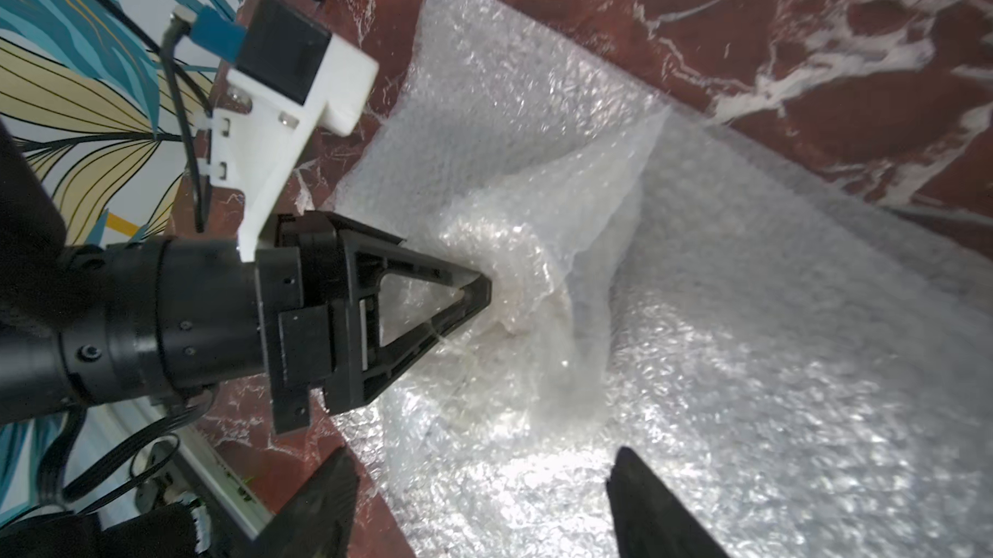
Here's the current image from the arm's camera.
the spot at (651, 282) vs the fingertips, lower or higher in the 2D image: Higher
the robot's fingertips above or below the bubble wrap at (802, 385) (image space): Below
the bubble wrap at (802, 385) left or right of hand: Right
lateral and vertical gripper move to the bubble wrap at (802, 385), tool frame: Right by 16.2 cm and down by 4.9 cm
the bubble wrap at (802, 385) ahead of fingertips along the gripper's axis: 7.7 cm
